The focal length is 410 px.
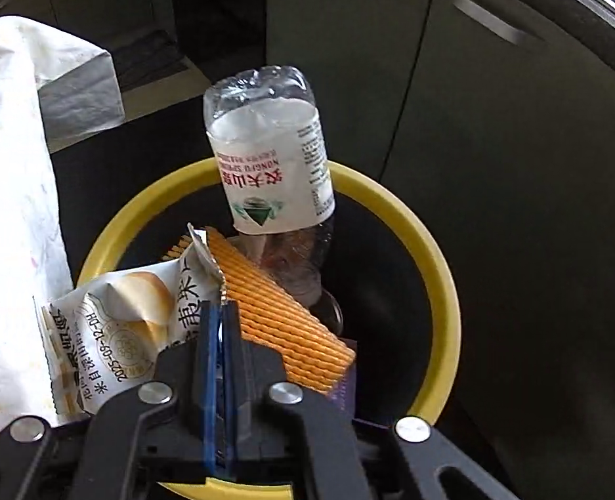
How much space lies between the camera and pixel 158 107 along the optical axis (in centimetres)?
123.6

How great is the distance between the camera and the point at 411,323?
0.26m

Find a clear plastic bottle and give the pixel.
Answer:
[270, 172]

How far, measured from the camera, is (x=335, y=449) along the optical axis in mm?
69

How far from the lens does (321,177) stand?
23.6 cm

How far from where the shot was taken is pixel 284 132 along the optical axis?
0.686ft

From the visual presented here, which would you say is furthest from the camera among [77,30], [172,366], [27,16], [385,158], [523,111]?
[77,30]

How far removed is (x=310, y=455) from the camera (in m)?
0.07

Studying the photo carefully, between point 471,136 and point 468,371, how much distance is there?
1.477 ft

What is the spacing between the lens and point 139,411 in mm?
70

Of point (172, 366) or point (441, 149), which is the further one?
point (441, 149)

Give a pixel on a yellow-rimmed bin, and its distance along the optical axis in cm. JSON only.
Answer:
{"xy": [438, 258], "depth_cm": 25.3}

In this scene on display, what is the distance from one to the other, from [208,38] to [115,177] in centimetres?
50.9

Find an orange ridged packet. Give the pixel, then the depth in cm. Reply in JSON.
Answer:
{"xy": [280, 310], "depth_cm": 24.7}

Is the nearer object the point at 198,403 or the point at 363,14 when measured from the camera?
the point at 198,403

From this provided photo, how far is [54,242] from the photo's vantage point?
24.6 centimetres

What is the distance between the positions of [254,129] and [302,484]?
181mm

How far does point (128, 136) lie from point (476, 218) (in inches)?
41.86

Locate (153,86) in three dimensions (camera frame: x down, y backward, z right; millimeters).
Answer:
(-596, -1298, -540)

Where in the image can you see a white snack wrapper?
[116, 323]

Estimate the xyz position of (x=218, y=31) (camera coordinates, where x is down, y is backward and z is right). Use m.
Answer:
(-0.607, -0.987, -0.226)
